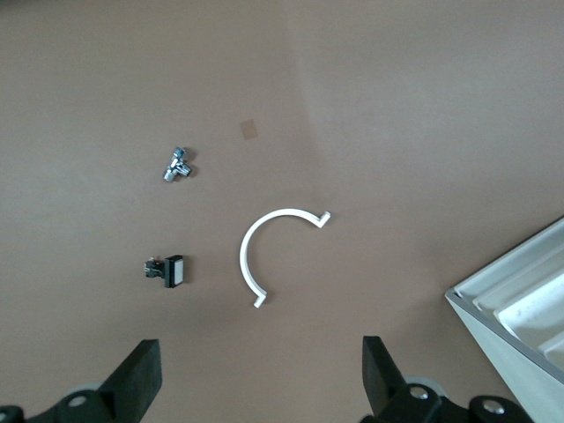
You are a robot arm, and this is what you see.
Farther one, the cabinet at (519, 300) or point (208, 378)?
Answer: Point (208, 378)
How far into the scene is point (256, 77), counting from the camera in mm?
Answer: 554 mm
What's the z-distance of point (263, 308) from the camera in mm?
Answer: 588 mm
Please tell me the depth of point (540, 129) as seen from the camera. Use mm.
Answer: 546 mm
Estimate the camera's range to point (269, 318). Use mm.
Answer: 589 mm
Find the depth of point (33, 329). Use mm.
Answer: 605 mm
